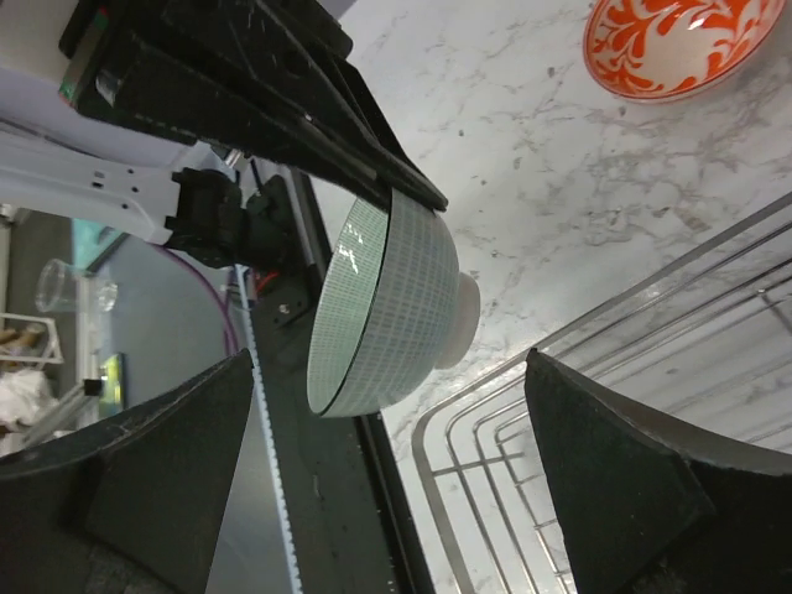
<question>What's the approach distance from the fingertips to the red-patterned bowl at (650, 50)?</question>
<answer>~0.289 m</answer>
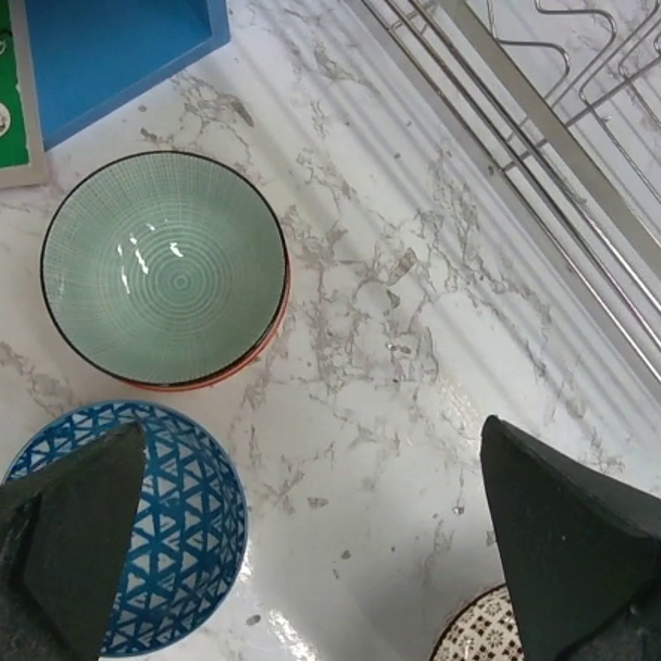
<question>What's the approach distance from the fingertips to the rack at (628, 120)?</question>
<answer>~0.279 m</answer>
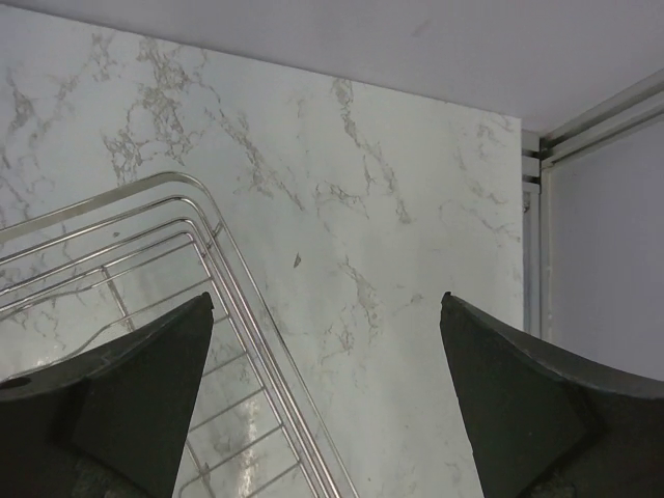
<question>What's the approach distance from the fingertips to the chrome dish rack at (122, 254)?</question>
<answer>~0.118 m</answer>
